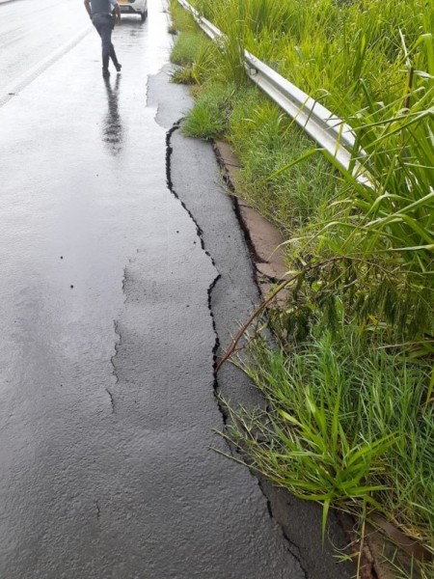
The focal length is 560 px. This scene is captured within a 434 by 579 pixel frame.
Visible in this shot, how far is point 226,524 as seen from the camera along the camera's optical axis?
198 centimetres

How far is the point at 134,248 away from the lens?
403 centimetres

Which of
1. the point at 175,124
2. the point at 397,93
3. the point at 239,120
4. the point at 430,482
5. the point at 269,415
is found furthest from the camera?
the point at 175,124

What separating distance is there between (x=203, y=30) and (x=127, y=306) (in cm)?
951

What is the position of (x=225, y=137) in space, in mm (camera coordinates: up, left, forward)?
(1739, -94, 6379)

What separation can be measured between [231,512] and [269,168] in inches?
129

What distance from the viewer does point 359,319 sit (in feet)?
7.93

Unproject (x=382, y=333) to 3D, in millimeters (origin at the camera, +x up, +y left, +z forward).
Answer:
(-197, -744, 2506)

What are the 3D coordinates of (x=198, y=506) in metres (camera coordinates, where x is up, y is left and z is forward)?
(-0.80, 0.07, 2.05)

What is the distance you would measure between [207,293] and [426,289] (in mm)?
1542

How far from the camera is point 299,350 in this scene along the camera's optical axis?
2775 millimetres

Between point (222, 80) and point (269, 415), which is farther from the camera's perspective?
point (222, 80)

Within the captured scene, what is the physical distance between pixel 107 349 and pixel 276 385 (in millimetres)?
943

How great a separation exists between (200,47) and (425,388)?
28.8 ft

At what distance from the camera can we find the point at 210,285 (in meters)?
3.60

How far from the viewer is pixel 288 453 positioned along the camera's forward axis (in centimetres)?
212

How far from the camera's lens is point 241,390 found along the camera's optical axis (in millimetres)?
2646

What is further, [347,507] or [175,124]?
[175,124]

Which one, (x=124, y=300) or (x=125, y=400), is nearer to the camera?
(x=125, y=400)

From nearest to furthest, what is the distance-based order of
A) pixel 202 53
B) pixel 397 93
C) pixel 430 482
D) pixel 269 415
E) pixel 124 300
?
pixel 430 482, pixel 269 415, pixel 124 300, pixel 397 93, pixel 202 53

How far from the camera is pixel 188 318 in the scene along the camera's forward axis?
10.6 feet

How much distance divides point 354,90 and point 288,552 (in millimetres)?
3908

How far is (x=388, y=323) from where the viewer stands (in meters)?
2.31
